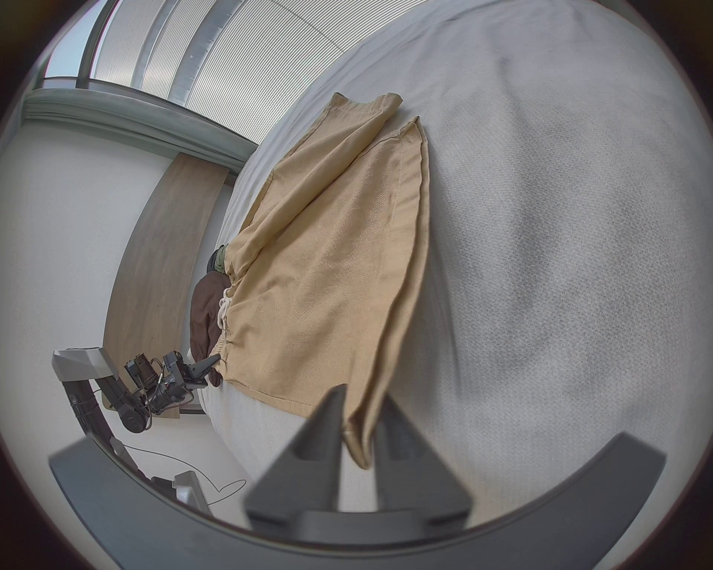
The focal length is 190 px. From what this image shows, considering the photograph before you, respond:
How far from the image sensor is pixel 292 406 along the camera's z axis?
18.1 cm

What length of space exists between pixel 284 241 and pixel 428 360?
9.07 inches

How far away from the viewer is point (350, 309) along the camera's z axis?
15.8 centimetres

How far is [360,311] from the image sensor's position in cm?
15.1

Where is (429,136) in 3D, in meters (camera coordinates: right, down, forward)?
(0.063, -0.127, 0.133)

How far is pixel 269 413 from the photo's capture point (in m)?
0.216

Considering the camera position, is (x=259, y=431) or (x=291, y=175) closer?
(x=259, y=431)

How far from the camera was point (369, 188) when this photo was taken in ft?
0.530

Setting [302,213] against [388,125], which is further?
[302,213]

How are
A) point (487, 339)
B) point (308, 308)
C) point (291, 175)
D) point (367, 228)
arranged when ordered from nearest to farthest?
1. point (487, 339)
2. point (367, 228)
3. point (308, 308)
4. point (291, 175)

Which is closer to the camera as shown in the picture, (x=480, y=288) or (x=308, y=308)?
(x=480, y=288)

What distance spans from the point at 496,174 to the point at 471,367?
4.58 inches

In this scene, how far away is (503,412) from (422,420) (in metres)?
0.047

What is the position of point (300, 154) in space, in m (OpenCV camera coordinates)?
(-0.094, -0.219, 0.280)

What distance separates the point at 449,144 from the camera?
0.120 meters

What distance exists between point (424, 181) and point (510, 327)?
109 mm

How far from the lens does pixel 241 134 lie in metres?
0.928

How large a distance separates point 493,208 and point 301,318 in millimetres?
182

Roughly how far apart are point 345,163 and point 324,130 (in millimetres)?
174

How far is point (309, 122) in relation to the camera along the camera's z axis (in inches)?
14.37

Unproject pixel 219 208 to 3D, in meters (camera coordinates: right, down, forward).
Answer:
(-0.862, -0.481, 1.008)

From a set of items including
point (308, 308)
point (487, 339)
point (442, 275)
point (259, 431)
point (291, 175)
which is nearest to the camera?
point (487, 339)

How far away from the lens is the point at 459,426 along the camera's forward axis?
83 mm
